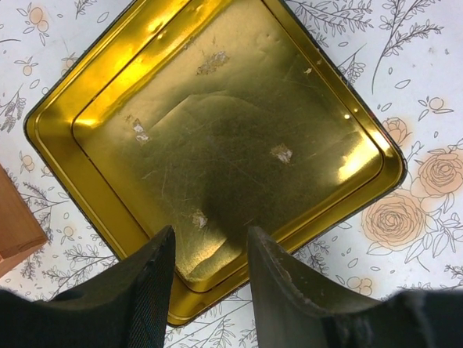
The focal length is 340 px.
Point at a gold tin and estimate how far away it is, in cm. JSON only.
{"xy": [204, 132], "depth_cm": 23.9}
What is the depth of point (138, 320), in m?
0.075
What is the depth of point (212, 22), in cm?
22.7
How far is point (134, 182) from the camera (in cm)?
25.8
